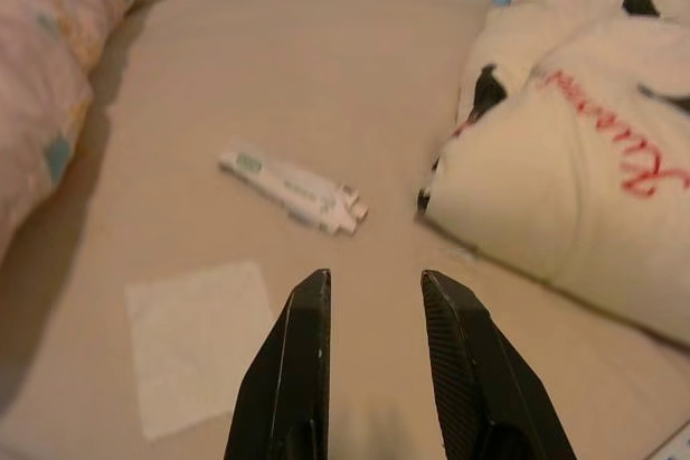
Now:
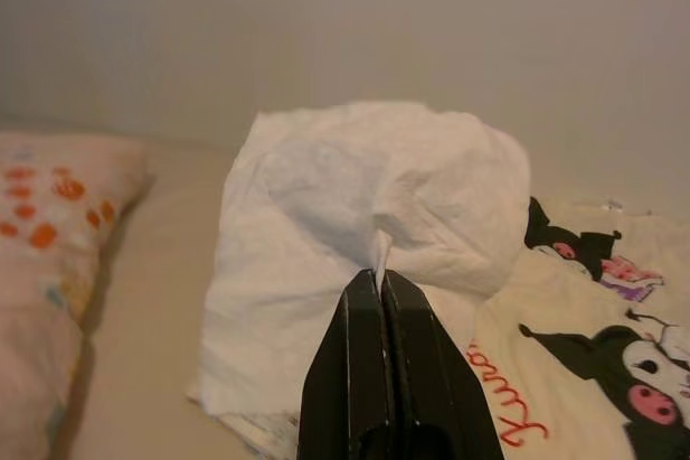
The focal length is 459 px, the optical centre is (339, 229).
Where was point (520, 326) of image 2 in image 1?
[639, 87]
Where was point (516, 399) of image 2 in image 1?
[643, 145]
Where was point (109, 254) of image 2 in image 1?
[124, 41]
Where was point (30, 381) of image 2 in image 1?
[19, 94]
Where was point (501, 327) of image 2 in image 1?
[615, 82]
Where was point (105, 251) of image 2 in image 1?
[121, 38]
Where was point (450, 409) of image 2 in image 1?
on the gripper
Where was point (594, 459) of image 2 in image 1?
out of view
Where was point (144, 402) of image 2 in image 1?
[169, 169]
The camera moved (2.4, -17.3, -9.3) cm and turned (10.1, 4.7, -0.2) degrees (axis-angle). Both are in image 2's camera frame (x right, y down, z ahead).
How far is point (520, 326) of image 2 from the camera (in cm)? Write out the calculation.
In image 1: (639, 87)
Lens distortion: small
Without the rotation = (639, 87) rotated by (-10.1, -4.7, 0.2) degrees = (579, 177)
Parallax in y = 177 - 326 = -149 px
Pixels from centre = 177 - 229 = -52 px
Depth = (focal length × move down - pixels from centre × move ahead) / parallax = (459 × (-17.3) - (-52) × (-9.3)) / (-149) = (-7940.7 - 483.6) / (-149) = -8424.3 / (-149) = 56.5 cm
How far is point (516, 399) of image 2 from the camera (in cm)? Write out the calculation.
In image 1: (643, 145)
Lens distortion: small
Without the rotation = (643, 145) rotated by (-10.1, -4.7, 0.2) degrees = (587, 230)
Parallax in y = 230 - 399 = -169 px
Pixels from centre = 230 - 229 = 1 px
Depth = (focal length × move down - pixels from centre × move ahead) / parallax = (459 × (-17.3) - 1 × (-9.3)) / (-169) = (-7940.7 - (-9.3)) / (-169) = -7931.4 / (-169) = 46.9 cm
